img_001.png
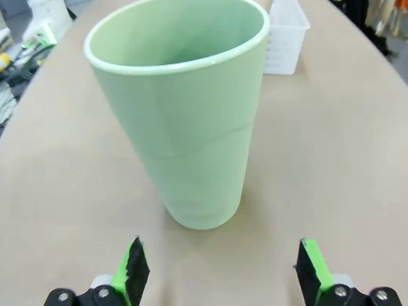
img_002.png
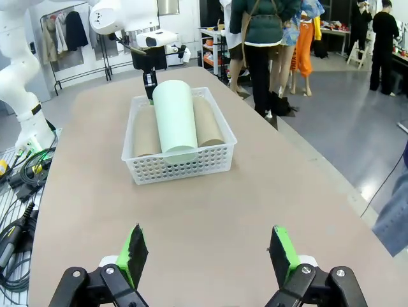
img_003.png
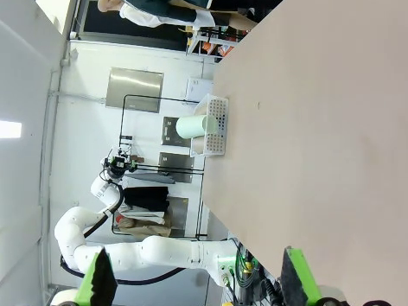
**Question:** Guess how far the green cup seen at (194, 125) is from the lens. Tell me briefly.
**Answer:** It's roughly 42.1 inches from the lens.

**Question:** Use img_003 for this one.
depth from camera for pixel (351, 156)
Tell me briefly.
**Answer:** Depth: 15.7 inches.

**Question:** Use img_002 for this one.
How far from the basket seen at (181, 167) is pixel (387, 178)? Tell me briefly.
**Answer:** Roughly 75.5 inches in a straight line.

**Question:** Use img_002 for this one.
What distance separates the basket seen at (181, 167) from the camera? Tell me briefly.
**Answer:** Roughly 17.1 inches.

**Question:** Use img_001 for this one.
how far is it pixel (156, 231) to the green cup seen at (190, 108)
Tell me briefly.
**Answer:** About 5.8 inches, straight-line.

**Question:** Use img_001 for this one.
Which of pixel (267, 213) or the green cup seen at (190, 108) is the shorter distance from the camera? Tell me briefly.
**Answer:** The green cup seen at (190, 108), I think.

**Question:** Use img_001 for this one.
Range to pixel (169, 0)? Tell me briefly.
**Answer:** Somewhere near 5.6 inches.

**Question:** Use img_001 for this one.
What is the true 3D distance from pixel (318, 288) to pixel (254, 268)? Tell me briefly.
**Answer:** Just about 4.1 inches.

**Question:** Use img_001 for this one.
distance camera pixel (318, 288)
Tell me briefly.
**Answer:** Somewhere near 3.8 inches.

